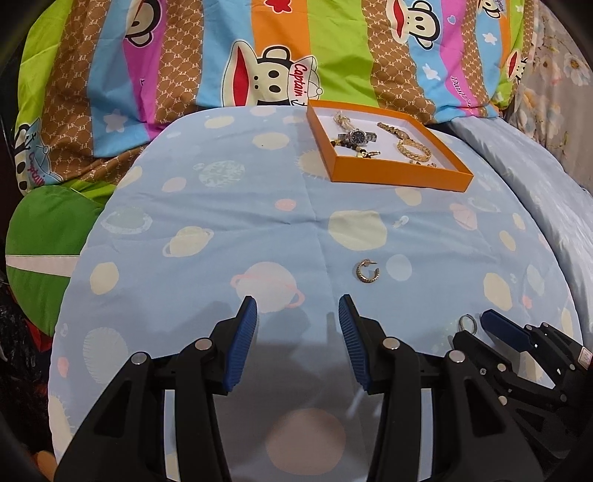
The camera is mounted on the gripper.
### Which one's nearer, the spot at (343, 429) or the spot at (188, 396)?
the spot at (188, 396)

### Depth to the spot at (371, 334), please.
approximately 8.4 cm

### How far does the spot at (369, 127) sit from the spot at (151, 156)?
approximately 34.9 cm

